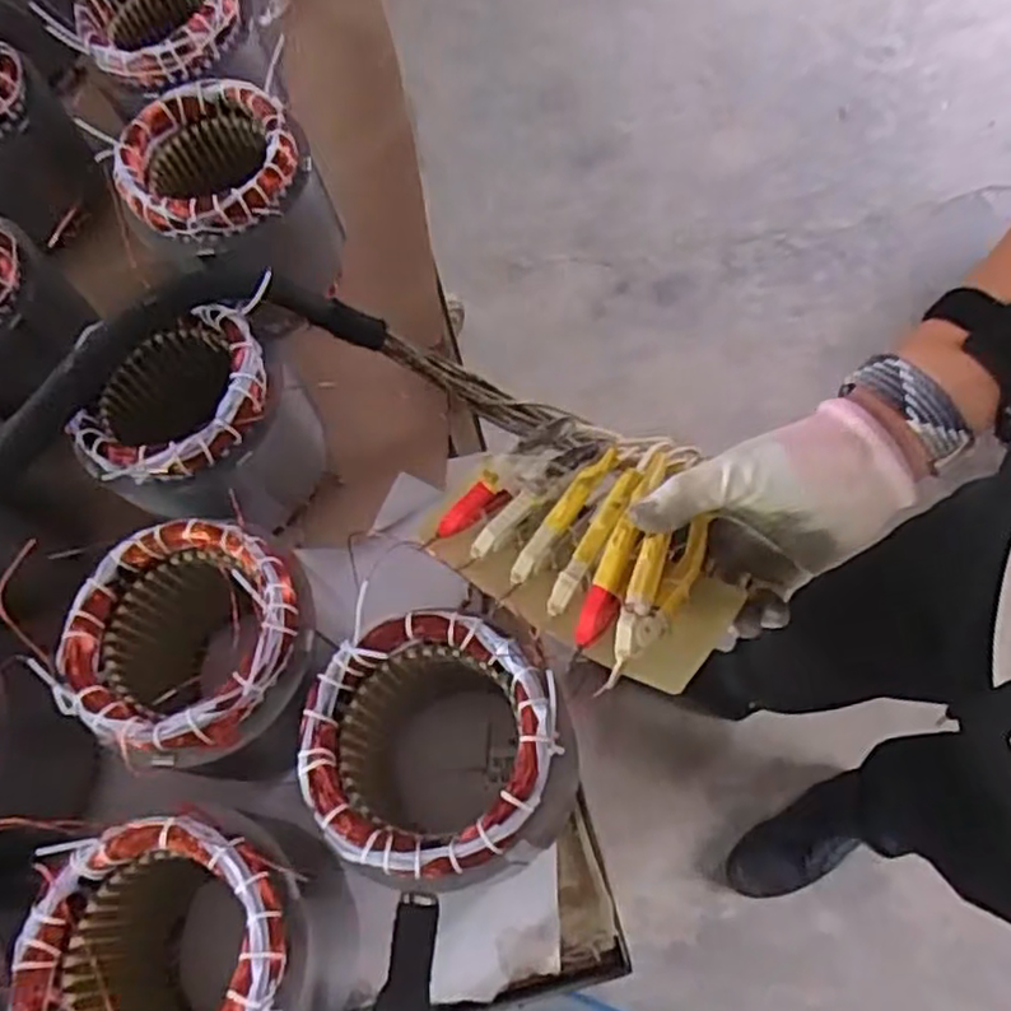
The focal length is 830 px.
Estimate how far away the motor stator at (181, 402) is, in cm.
62.2
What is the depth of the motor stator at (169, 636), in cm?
56.2
